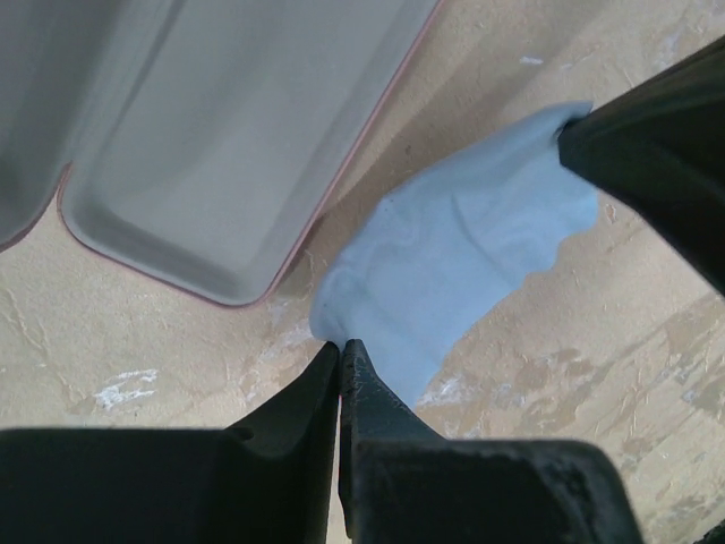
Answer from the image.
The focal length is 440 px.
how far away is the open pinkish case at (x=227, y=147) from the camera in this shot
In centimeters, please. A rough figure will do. Roughly 14cm
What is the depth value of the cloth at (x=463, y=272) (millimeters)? Roughly 173mm
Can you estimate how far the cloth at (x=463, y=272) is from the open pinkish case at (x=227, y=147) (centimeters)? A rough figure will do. Roughly 10cm
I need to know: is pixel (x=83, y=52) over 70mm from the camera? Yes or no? Yes
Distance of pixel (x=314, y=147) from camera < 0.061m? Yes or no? No
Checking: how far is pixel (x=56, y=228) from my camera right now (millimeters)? Roughly 142mm
